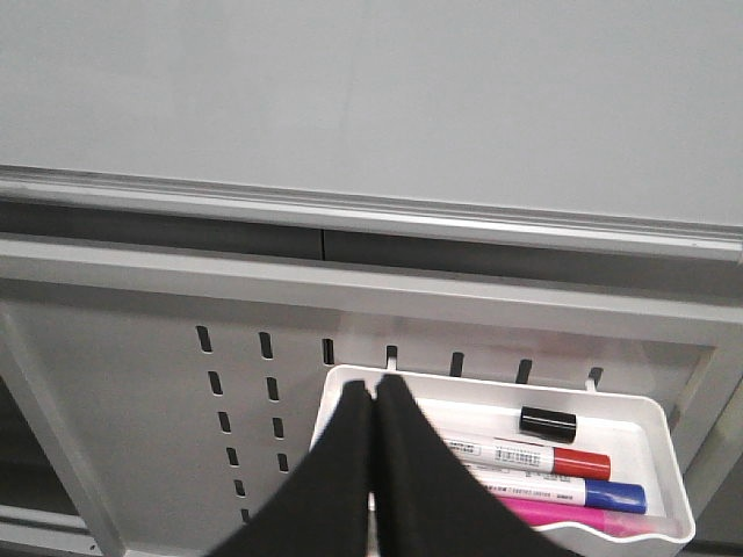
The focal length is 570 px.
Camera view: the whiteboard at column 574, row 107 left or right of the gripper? right
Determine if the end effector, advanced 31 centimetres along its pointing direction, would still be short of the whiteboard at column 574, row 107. no
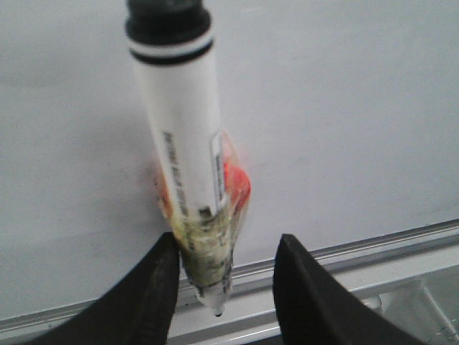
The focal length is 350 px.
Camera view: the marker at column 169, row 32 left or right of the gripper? left
